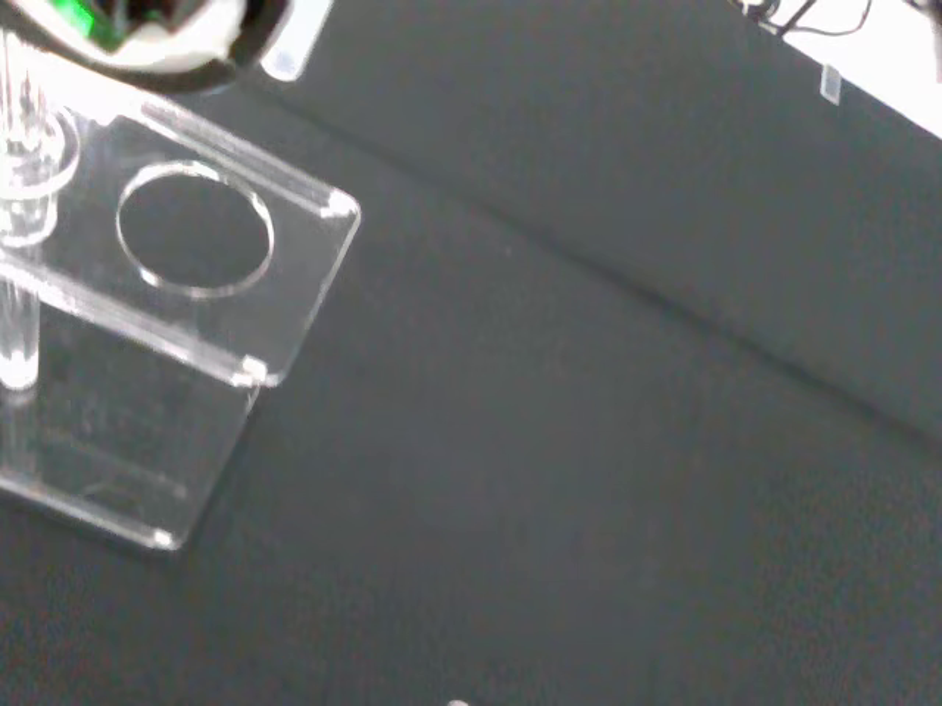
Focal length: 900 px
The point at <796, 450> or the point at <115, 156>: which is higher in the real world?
the point at <115, 156>

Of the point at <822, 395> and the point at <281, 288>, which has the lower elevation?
the point at <822, 395>

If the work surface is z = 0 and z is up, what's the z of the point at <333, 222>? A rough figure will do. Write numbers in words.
nineteen centimetres

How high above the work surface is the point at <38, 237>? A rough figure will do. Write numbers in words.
eighteen centimetres

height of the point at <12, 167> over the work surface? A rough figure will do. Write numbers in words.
nineteen centimetres

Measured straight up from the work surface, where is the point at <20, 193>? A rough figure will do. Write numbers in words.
eighteen centimetres

